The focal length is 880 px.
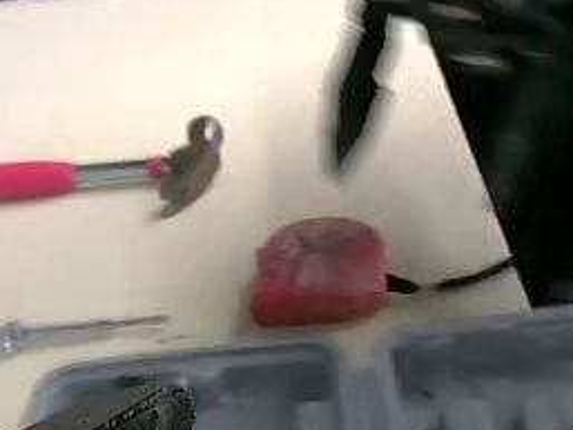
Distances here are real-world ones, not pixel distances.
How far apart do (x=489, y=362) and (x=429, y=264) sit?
0.08 meters

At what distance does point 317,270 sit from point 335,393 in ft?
0.23

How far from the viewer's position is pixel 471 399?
0.30 metres

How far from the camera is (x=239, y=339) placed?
1.216ft

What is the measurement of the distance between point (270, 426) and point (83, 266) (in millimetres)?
150

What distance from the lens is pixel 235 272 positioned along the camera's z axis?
409mm

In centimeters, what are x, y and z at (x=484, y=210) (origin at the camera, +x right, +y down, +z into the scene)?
(9.7, -0.2, 41.8)

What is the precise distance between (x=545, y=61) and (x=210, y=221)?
0.664 ft

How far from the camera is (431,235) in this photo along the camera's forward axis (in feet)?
1.34

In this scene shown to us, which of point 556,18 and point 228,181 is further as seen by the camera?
point 228,181

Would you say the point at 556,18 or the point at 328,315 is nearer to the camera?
the point at 556,18

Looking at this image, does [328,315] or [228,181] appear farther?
[228,181]

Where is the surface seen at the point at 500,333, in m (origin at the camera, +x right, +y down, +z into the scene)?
(0.081, 0.045, 0.321)

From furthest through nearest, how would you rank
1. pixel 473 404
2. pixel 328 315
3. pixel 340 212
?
pixel 340 212 > pixel 328 315 > pixel 473 404

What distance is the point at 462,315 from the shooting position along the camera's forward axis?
1.177 ft

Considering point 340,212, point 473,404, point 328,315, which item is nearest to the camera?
point 473,404

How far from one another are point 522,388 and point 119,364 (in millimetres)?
154

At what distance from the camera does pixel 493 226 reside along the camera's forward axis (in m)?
0.41

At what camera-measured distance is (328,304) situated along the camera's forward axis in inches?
14.26

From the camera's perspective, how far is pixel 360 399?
12.15 inches

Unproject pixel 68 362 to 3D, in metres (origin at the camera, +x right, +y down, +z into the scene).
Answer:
(-0.089, 0.062, 0.373)

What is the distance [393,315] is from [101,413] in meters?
0.29

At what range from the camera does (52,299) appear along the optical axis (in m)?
0.41
